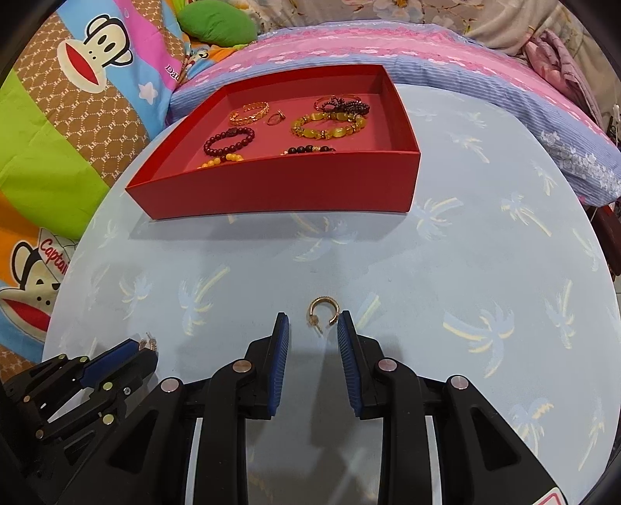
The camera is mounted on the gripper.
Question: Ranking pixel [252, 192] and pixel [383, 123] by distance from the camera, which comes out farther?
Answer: Pixel [383, 123].

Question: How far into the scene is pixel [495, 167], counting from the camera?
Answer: 17.0 cm.

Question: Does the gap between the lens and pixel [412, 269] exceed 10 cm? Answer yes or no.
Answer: Yes.

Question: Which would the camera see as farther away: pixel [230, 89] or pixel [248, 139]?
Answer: Pixel [230, 89].

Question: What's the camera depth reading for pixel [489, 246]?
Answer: 13.4 cm.

